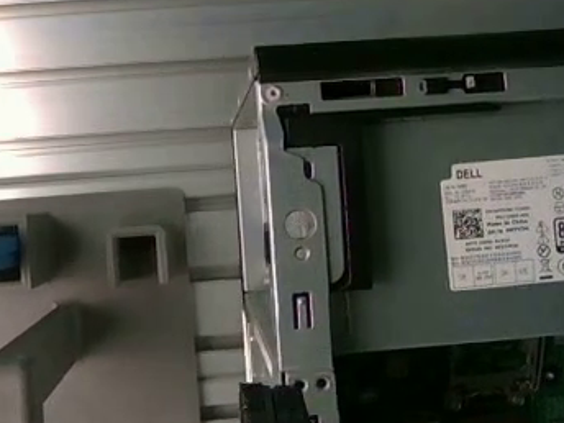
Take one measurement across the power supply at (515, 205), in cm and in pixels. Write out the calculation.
Real size ≈ 7.7 cm
Endpoints: (507, 107), (526, 334)
Size in pixels = √((526 - 507)² + (334 - 107)²) = 228 px
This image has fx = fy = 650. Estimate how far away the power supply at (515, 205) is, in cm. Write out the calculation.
Distance from the camera = focal length × real size / size in pixels = 650 × 7.7 / 228 = 22.0 cm
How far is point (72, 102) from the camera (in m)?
0.37
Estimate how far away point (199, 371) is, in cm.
36.9
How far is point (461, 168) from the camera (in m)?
0.22
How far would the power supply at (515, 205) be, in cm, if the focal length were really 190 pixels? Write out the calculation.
Distance from the camera = focal length × real size / size in pixels = 190 × 7.7 / 228 = 6.4 cm
